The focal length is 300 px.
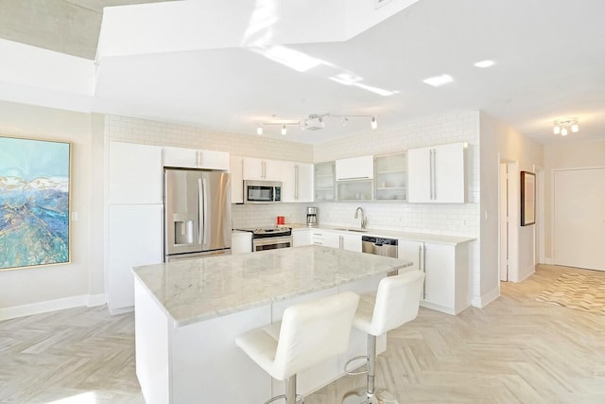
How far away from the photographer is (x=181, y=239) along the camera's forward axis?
4.17 m

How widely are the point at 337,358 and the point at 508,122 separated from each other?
4.51 meters

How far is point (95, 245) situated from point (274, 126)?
10.3 ft

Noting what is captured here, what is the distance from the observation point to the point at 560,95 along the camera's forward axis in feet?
11.3

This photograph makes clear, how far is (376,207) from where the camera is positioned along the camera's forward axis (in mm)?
5367

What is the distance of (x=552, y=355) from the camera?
286cm

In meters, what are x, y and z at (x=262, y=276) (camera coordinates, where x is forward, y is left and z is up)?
(2.09, 0.28, -0.52)

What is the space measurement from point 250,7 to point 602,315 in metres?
5.26

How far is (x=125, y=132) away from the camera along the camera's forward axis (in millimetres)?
4324

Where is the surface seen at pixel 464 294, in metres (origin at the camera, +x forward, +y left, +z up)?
(4.00, -2.15, -1.23)

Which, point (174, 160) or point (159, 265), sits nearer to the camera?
point (159, 265)

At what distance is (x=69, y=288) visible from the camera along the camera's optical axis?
4.10m

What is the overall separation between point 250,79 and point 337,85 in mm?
884

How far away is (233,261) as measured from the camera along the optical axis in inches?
101

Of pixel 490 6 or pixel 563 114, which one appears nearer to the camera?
pixel 490 6

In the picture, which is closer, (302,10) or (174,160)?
(302,10)

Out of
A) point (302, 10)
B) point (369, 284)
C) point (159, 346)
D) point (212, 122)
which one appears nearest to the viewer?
point (159, 346)

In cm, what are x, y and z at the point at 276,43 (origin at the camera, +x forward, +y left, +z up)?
(226, 19, 118)

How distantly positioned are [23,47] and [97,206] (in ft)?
6.48

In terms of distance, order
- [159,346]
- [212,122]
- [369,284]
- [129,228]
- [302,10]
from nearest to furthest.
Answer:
[159,346]
[302,10]
[369,284]
[129,228]
[212,122]

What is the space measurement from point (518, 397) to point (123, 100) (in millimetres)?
4847

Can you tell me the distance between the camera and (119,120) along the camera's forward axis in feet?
14.1

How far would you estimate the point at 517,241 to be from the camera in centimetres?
530
